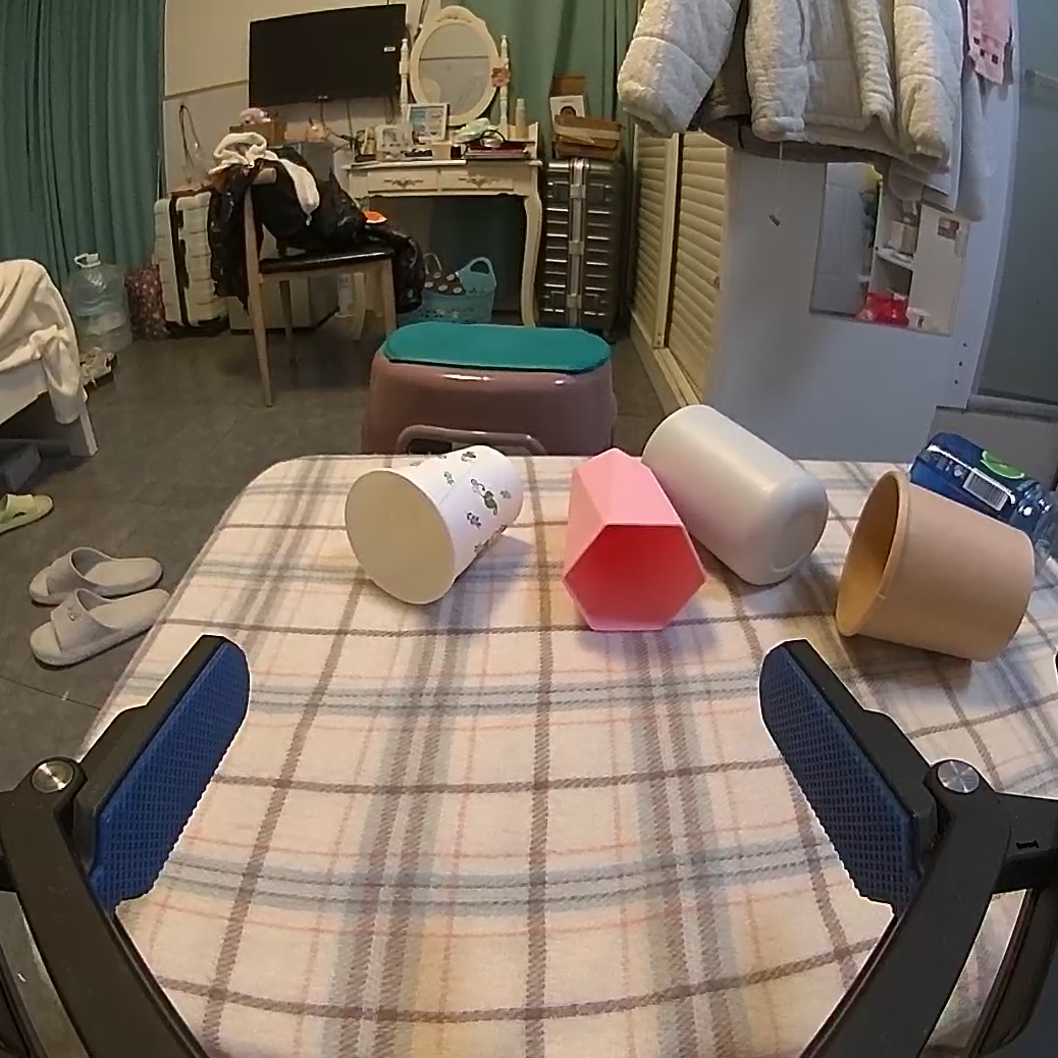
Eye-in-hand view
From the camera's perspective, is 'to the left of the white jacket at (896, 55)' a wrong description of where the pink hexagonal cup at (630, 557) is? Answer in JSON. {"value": "no"}
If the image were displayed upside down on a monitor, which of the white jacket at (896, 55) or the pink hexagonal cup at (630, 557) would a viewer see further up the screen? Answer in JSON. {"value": "the pink hexagonal cup"}
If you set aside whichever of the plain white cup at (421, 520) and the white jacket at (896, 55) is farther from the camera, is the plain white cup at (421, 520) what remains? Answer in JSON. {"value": "yes"}
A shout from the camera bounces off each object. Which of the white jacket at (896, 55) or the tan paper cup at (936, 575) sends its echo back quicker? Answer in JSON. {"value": "the tan paper cup"}
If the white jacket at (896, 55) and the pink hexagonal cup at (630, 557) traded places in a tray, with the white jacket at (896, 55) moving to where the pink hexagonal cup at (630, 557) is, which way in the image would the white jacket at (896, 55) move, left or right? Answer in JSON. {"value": "left"}
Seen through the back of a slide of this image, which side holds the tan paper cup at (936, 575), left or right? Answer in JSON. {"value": "left"}
